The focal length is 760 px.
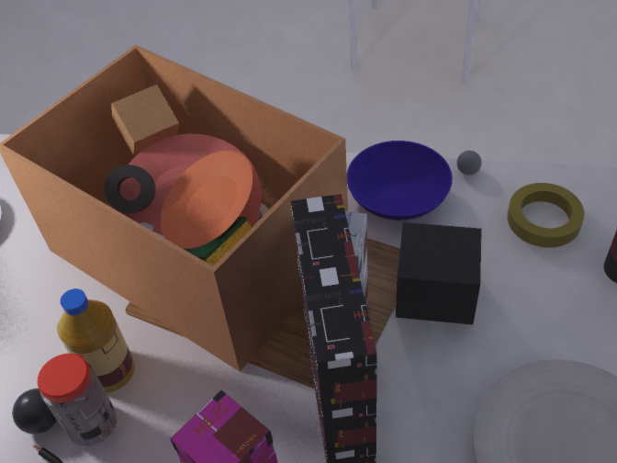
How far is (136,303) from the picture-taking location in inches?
43.17

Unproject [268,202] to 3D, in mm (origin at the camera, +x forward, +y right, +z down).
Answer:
(1200, -63, -46)

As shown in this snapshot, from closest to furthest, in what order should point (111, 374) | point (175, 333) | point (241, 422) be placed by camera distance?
1. point (241, 422)
2. point (111, 374)
3. point (175, 333)

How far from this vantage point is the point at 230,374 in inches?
40.22

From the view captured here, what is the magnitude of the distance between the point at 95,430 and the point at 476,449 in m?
0.47

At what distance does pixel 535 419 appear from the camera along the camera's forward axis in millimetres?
946

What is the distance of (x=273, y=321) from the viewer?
104.0 cm

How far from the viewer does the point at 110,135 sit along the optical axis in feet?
3.85

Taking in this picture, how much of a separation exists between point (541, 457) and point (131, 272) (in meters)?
0.57

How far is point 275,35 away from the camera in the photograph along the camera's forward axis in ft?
9.16

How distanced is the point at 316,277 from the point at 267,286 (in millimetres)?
245

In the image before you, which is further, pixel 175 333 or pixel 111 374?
pixel 175 333

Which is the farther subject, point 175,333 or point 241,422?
point 175,333

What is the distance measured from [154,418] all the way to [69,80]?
1976 millimetres

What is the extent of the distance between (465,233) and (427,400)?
0.23 m

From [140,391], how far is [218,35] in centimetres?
203.1

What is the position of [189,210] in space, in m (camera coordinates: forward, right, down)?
(1.036, -0.161, -0.028)

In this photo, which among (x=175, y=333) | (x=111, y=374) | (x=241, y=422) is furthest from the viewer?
(x=175, y=333)

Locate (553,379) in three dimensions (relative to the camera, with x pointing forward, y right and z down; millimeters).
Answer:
(971, 315, 191)

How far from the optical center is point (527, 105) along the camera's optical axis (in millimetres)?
2460

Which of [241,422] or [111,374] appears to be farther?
[111,374]

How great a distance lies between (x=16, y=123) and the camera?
8.388 feet

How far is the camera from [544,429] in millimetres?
936
